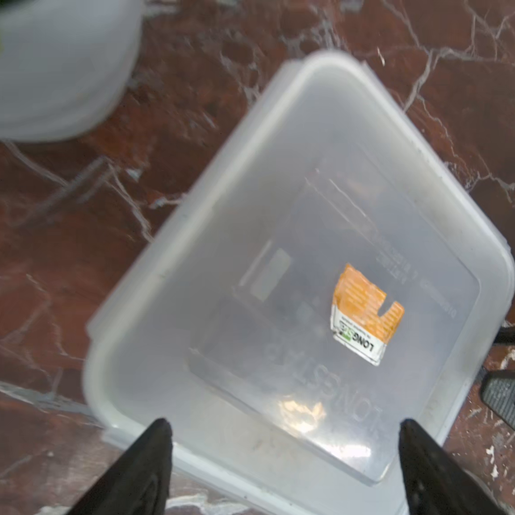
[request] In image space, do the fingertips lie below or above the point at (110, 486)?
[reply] above
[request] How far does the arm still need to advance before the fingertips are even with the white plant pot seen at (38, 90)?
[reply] ~4.0 cm
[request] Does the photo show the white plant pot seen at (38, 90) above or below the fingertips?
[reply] above
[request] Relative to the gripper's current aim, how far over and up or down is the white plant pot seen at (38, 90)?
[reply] 7.5 cm left / 9.2 cm up
